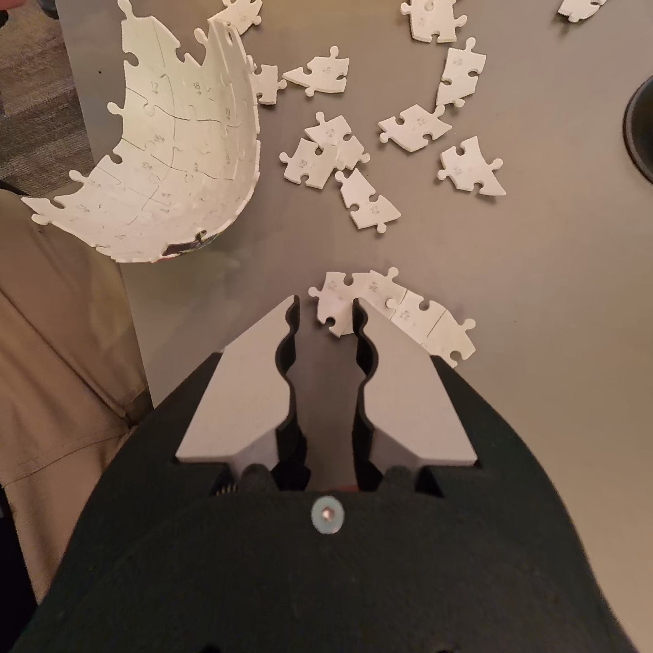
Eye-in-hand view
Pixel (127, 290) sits 172 mm from the camera.
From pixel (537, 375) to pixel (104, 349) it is 326 mm.
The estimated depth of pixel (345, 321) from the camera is 157 mm.
